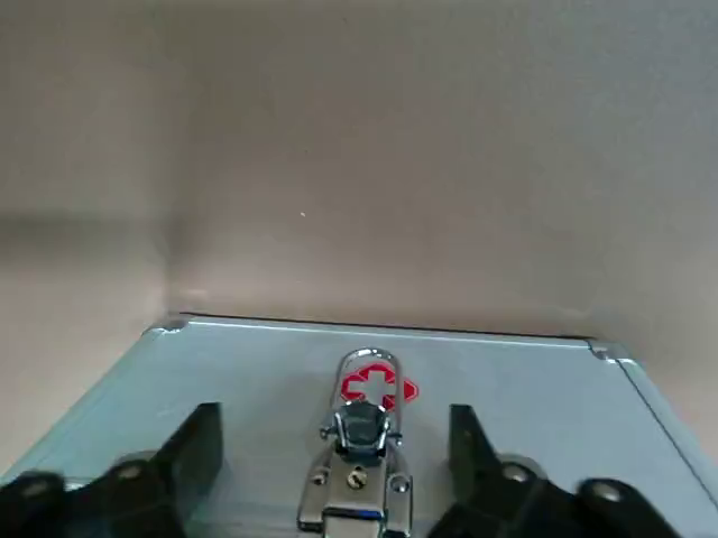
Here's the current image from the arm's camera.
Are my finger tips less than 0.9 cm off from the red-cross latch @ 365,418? no
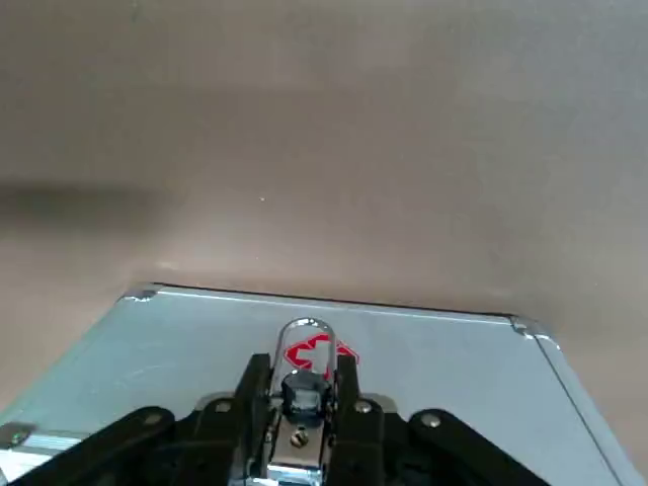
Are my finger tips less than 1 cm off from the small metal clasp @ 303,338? no
